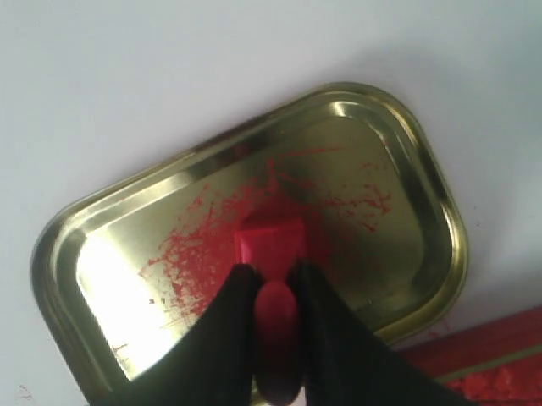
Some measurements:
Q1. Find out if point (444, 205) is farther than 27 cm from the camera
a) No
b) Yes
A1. a

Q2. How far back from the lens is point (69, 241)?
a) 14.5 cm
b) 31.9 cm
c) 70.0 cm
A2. a

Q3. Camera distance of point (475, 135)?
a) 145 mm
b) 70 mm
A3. a

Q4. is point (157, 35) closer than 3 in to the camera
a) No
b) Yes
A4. a

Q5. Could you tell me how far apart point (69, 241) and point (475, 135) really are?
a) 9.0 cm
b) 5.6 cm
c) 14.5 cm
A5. c

